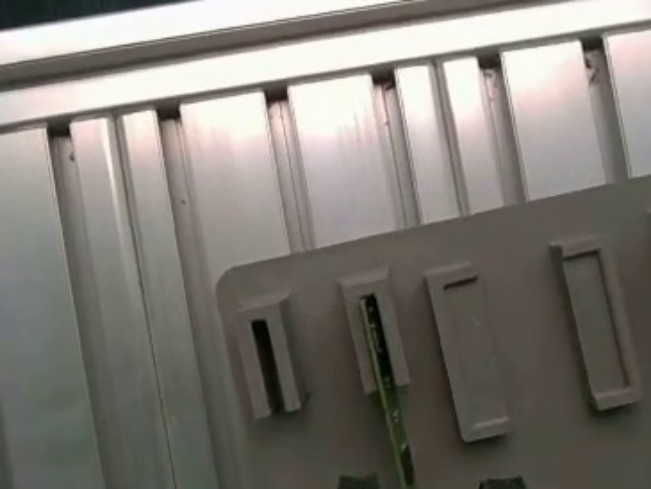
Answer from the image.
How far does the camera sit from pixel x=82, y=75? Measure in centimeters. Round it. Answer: 27 centimeters.
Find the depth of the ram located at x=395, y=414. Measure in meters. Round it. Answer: 0.24 meters.
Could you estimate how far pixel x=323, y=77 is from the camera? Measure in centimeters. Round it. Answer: 26 centimeters.
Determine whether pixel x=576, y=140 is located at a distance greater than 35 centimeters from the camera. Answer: No.
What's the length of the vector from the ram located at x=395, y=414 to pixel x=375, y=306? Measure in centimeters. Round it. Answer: 4 centimeters.
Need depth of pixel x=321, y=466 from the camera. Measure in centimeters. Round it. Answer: 25 centimeters.
